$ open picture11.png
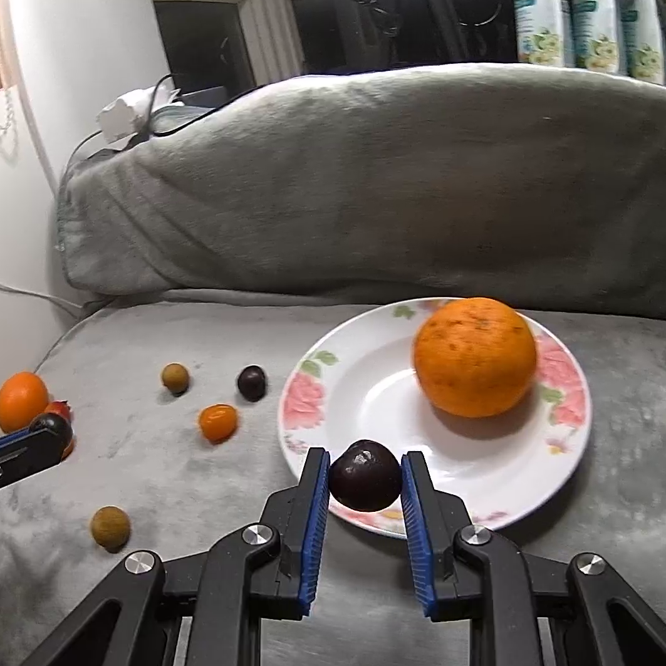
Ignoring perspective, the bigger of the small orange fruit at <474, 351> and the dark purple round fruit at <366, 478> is the small orange fruit.
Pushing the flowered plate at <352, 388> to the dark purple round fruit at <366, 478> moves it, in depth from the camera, closer
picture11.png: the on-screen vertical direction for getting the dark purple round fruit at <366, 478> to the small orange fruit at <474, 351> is up
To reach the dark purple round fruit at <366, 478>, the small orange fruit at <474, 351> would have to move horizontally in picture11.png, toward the left.
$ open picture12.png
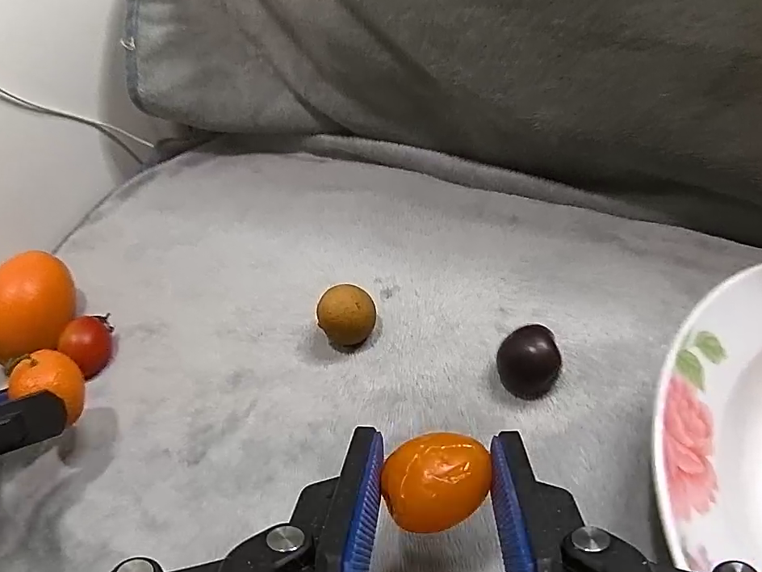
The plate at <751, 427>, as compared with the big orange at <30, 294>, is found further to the right in the image.
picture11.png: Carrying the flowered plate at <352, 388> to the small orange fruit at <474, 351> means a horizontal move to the right in the frame.
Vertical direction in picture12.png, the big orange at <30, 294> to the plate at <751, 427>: down.
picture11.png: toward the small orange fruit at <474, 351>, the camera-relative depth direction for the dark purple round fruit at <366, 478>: farther
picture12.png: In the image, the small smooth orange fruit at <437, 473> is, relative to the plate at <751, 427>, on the left.
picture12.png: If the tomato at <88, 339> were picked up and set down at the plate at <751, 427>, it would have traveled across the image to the right.
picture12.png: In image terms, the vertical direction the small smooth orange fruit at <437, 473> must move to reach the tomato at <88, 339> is up.
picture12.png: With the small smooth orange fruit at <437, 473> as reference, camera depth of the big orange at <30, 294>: farther.
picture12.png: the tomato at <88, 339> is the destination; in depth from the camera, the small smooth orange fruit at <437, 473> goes farther
